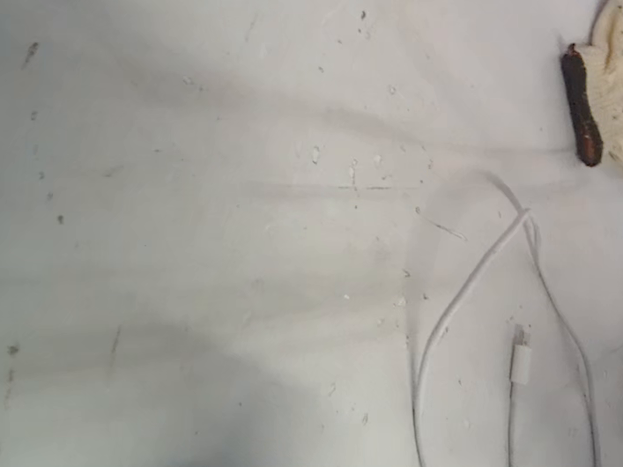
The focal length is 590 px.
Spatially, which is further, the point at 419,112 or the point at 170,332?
the point at 419,112

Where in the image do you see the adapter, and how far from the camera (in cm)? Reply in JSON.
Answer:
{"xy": [522, 364], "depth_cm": 29.9}

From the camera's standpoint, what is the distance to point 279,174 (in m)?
0.204

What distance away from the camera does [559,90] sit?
0.355 m

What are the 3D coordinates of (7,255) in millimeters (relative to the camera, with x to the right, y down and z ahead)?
(-72, 4, 148)

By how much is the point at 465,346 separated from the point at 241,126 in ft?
0.485

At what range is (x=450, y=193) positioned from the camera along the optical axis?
270 millimetres

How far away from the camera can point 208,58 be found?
0.186 metres

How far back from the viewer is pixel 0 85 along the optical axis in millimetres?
147

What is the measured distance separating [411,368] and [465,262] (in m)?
0.058

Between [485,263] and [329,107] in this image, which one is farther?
[485,263]

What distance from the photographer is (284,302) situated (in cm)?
20.3

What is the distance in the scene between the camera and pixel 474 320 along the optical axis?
0.918 ft

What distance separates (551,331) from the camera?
0.331 metres

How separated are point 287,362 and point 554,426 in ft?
0.660

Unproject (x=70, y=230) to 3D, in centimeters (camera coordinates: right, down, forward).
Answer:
(-6.1, -0.1, 15.7)

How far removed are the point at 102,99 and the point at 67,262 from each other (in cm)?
4.2

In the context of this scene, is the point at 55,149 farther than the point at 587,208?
No
